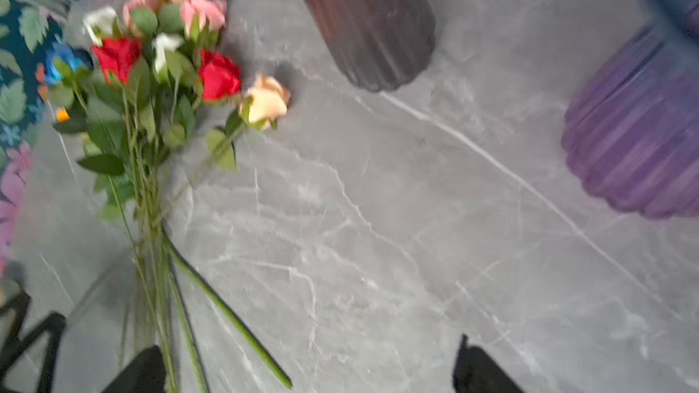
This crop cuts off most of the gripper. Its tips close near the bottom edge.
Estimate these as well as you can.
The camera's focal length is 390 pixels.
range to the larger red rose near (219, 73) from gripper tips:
385 mm
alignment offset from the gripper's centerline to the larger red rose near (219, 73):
95 mm left / 37 mm down
